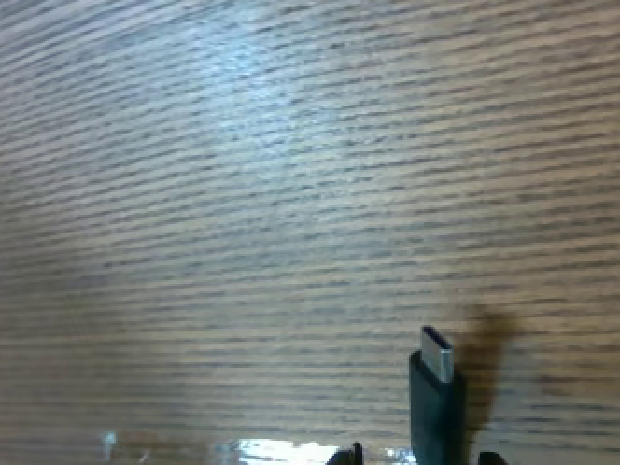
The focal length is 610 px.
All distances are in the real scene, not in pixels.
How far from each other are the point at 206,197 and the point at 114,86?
0.098 ft

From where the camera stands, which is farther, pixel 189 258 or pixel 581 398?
pixel 189 258

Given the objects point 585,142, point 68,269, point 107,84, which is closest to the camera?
point 585,142

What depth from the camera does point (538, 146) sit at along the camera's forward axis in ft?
0.307

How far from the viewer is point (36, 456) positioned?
0.182 m

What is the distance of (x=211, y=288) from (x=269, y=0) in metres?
0.060

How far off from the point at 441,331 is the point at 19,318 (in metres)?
0.115

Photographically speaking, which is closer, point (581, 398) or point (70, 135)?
point (581, 398)

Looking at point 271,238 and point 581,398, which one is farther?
point 271,238

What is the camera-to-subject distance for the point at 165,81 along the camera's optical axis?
0.128 metres

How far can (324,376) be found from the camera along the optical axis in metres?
0.126

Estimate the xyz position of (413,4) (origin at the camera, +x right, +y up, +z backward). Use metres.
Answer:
(0.017, 0.037, -0.099)

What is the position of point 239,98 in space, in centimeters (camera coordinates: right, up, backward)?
(-1.2, 2.5, -12.0)

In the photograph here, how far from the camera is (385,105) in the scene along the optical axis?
0.105 meters

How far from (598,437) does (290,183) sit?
0.241 feet

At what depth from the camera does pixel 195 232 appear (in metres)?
0.133

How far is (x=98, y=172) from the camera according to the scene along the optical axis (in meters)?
0.143

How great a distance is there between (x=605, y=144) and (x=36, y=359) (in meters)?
0.150

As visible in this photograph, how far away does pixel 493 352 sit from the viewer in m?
0.105

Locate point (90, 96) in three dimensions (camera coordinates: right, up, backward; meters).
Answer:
(-0.045, 0.029, -0.139)

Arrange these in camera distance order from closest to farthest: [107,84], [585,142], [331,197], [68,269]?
[585,142] → [331,197] → [107,84] → [68,269]

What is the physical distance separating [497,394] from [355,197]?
4.5 cm

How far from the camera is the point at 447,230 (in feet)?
0.343
